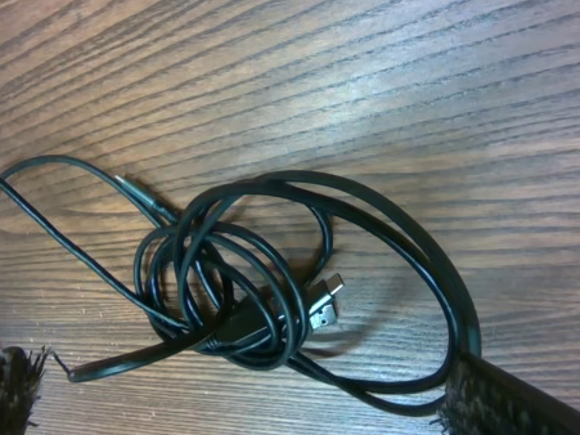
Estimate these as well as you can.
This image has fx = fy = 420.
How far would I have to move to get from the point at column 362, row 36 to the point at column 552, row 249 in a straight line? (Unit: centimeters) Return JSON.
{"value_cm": 12}
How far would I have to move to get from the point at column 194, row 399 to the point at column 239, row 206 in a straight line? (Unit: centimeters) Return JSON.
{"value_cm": 12}
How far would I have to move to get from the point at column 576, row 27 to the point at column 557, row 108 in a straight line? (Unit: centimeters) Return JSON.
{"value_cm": 3}
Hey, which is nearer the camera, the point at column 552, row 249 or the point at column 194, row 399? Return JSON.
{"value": "point at column 552, row 249"}
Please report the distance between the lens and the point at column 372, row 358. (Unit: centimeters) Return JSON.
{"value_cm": 21}
